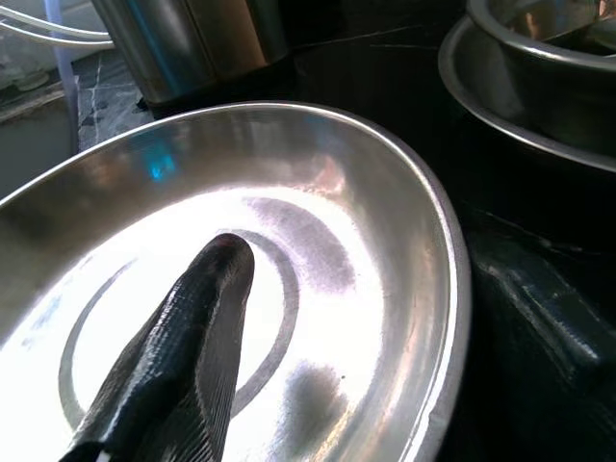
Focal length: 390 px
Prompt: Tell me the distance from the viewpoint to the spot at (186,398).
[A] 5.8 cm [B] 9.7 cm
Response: A

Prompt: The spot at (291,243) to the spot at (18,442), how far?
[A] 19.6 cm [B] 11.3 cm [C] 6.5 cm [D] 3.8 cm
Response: B

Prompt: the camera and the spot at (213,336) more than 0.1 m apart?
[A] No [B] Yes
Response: A

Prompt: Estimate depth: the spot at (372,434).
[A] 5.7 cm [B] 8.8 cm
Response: B

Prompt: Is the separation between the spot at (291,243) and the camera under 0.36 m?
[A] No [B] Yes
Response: B

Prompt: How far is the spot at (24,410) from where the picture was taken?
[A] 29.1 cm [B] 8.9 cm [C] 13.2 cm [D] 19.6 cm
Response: C

